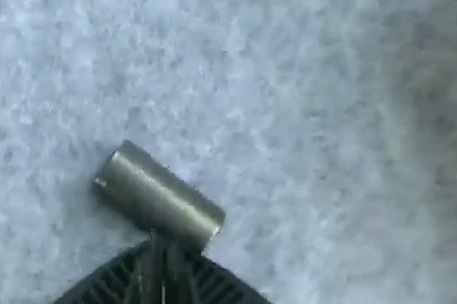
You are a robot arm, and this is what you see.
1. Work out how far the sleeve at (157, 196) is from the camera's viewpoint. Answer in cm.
12 cm
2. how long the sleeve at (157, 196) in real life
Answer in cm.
3 cm
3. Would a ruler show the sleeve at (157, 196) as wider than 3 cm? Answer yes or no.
no
